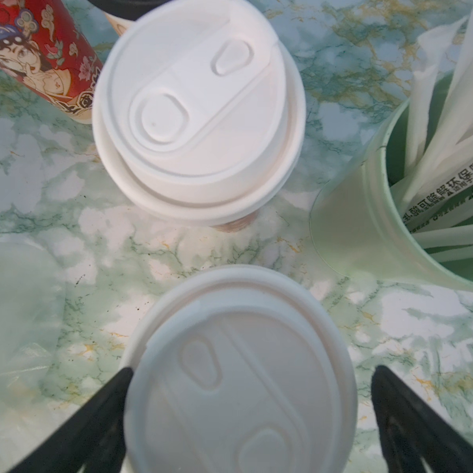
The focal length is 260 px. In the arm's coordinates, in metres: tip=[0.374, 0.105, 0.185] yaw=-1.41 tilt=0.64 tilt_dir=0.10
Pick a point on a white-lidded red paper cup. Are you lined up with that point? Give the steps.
White-lidded red paper cup: pixel (238, 413)
Where the gripper would land, going straight down: (248, 382)
Gap right in the picture ≈ -0.004 m
Gap up in the picture ≈ -0.004 m
Picture right, in the arm's axes = (cos(yaw), sin(yaw)) = (cos(-1.41), sin(-1.41)) = (0.160, -0.987)
Picture up, in the arm's axes = (-sin(yaw), cos(yaw)) = (0.987, 0.160)
Move = gap right * picture right + gap up * picture up = -0.004 * (0.160, -0.987) + (-0.004) * (0.987, 0.160) = (-0.005, 0.003) m
Target = tip + move = (0.374, 0.105) + (-0.005, 0.003) = (0.369, 0.108) m
Distance to move = sqrt((-0.005)^2 + 0.003^2) = 0.006 m
Lined up (within 0.02 m)? 0.006 < 0.02, so yes
